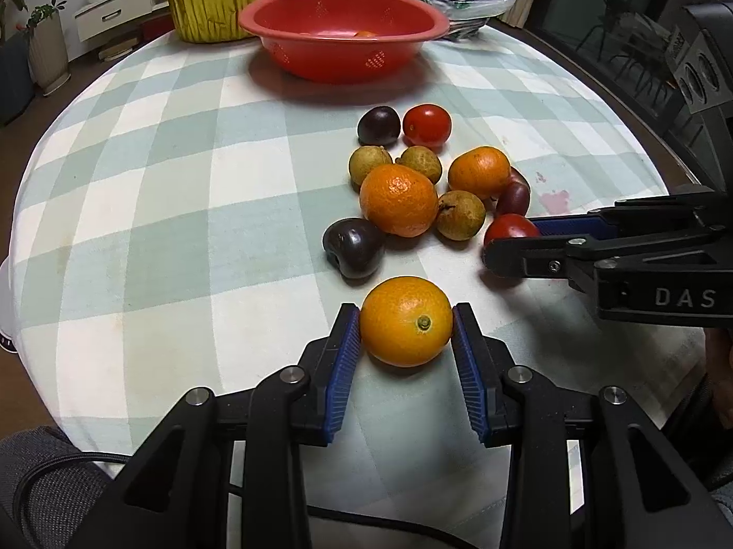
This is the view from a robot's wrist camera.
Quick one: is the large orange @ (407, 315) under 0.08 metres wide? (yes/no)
yes
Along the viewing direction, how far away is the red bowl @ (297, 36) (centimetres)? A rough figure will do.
19 centimetres
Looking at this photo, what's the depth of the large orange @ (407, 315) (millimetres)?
108 millimetres
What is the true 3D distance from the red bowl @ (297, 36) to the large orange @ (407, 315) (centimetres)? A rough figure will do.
20 centimetres
